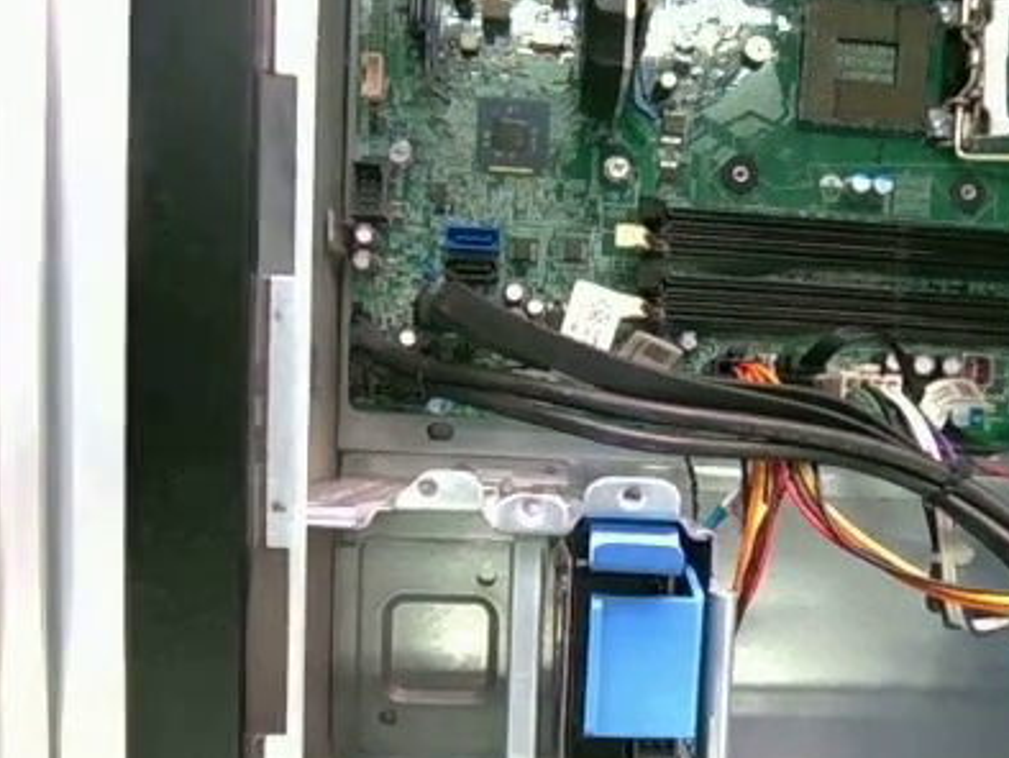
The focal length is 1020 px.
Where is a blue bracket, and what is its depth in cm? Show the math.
Location: (644, 667)
Edge pixels: (589, 629), (702, 633)
Apparent size = sqrt((702 - 589)^2 + (633 - 629)^2) = 113 px
Actual size: about 2.1 cm
Distance from the camera = focal length * actual size / apparent size = 1020 * 2.1 / 113 = 19.0 cm
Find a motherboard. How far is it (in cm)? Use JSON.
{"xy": [649, 116], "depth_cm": 30.5}
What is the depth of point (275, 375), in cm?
16.5
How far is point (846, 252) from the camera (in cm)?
31.7
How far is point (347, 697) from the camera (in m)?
0.333
